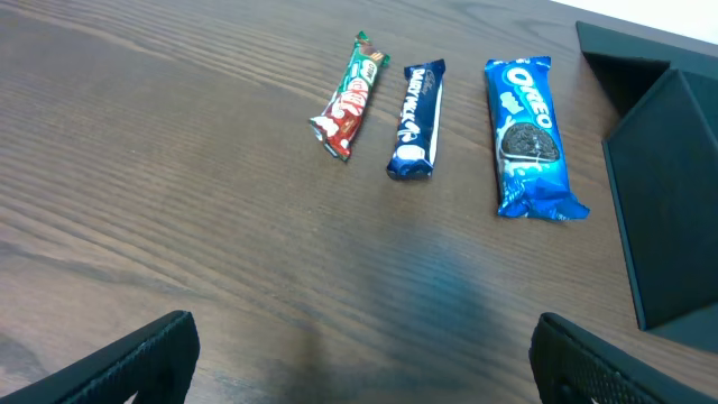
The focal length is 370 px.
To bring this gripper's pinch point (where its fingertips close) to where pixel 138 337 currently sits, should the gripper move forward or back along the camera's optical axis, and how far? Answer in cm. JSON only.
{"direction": "back", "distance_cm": 2.0}

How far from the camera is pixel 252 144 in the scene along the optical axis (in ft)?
0.90

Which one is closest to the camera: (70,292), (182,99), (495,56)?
(70,292)

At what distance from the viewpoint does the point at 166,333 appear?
82mm

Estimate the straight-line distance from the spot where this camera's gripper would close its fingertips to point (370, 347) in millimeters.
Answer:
114

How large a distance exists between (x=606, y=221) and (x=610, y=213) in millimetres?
11

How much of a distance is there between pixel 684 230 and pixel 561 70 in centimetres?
24.5

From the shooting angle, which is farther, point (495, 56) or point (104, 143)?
point (495, 56)

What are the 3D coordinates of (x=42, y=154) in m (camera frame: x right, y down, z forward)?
(-0.217, -0.033, 0.245)

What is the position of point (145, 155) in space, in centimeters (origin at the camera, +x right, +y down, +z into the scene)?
(-15.3, -3.3, 25.5)

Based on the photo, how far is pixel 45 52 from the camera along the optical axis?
1.001ft

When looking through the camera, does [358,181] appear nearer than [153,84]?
Yes

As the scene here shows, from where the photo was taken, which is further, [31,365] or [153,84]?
[153,84]

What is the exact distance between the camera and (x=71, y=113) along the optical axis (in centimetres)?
27.0

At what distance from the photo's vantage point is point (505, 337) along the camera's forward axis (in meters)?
0.21

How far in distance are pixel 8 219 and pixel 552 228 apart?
353 millimetres

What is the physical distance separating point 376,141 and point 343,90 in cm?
4.8

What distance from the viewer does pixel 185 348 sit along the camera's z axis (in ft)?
0.30

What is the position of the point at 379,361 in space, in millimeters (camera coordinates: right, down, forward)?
(10, 86, 195)

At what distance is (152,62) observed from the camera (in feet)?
1.03

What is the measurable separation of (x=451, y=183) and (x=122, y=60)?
0.977ft

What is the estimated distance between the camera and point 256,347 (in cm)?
19.2

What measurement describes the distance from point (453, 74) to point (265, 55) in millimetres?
184

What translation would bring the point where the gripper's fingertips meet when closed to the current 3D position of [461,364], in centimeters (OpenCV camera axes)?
(5.6, 5.5, 10.5)

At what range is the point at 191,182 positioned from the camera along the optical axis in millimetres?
247

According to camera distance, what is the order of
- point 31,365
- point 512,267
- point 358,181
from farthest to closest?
point 358,181 → point 512,267 → point 31,365

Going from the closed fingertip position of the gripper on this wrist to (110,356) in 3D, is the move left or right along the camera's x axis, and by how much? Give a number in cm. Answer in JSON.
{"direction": "left", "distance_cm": 4.6}
